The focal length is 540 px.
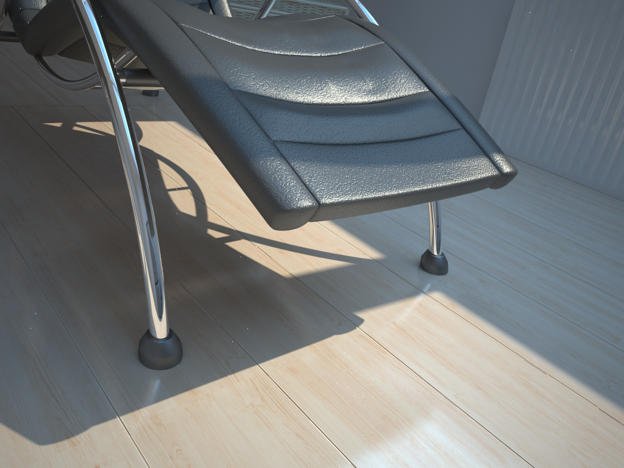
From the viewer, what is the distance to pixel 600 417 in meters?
0.99

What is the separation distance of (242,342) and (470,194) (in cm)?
129

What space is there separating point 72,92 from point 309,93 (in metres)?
1.71

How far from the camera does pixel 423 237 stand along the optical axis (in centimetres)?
158

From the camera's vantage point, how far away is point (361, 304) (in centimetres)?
119

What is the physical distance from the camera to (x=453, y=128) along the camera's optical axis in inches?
43.9

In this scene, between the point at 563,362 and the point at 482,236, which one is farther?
the point at 482,236

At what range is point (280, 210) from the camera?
73 cm

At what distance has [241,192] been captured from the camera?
65.1 inches

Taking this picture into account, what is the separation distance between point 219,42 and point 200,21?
74mm

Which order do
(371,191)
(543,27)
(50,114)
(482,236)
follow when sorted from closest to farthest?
1. (371,191)
2. (482,236)
3. (50,114)
4. (543,27)

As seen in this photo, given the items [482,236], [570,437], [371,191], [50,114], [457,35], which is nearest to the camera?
[371,191]

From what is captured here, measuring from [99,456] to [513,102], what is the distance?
2403 millimetres

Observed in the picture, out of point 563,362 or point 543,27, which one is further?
point 543,27

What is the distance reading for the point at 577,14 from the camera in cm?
229

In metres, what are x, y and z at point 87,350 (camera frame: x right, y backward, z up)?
(-0.38, -0.92, -0.20)

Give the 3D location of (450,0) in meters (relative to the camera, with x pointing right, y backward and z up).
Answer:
(0.74, -2.87, 1.24)

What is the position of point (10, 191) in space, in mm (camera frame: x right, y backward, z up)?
(-782, -1400, 110)

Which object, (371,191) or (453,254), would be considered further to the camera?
(453,254)

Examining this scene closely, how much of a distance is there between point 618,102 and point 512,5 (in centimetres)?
75

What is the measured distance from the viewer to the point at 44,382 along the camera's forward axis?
0.84 meters

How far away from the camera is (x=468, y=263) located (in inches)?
58.0

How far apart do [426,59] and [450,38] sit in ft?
0.60
